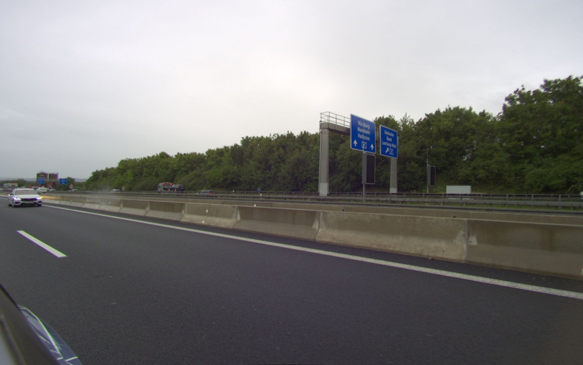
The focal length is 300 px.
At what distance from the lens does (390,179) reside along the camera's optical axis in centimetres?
4062

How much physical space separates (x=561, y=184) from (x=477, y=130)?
11.7m

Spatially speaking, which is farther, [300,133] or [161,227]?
[300,133]

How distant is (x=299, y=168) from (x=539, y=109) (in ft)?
112

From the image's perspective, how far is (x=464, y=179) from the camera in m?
38.8

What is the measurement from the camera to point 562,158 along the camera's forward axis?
32789mm

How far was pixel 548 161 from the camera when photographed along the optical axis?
33.3 metres

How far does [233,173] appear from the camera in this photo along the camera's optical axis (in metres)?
68.7

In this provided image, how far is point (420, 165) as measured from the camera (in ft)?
148

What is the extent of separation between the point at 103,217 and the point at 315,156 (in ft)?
128

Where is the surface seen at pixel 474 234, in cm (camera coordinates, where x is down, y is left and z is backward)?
(97, -355, -572)

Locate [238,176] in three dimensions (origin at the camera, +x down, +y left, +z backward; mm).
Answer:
(-1126, 10882, -67826)

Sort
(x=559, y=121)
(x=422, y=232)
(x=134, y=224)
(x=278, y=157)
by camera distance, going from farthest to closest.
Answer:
(x=278, y=157) > (x=559, y=121) > (x=134, y=224) > (x=422, y=232)

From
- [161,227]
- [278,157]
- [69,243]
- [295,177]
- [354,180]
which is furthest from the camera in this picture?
[278,157]

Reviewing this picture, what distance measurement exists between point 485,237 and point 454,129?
43395 mm

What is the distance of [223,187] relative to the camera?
71278 mm

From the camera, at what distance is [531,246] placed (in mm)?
5170

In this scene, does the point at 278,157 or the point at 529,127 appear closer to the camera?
the point at 529,127

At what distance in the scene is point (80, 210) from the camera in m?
21.1

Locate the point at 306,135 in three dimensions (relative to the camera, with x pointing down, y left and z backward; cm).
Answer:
(-936, -404, -6386)

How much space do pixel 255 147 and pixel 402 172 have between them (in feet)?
123

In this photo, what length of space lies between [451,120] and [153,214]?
1668 inches

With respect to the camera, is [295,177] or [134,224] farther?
[295,177]
